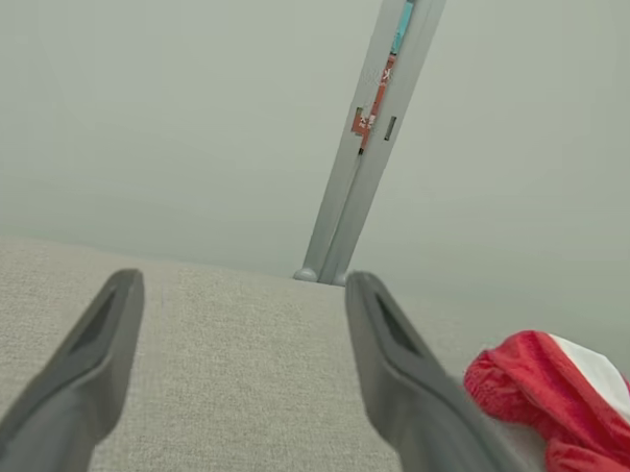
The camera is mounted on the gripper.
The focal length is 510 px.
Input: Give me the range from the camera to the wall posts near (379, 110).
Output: 751mm.
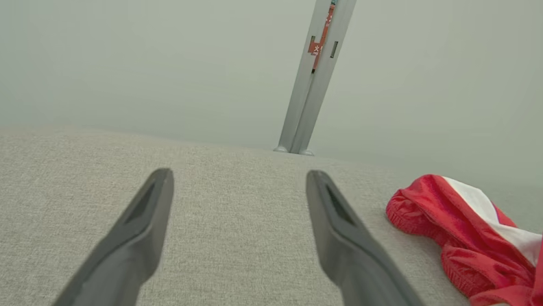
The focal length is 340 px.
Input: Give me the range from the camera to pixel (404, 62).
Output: 781mm.
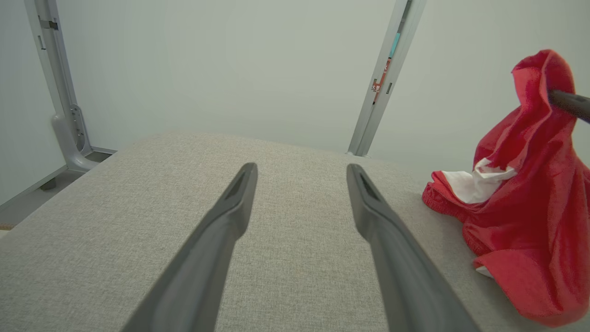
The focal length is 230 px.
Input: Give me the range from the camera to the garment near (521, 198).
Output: 242mm.
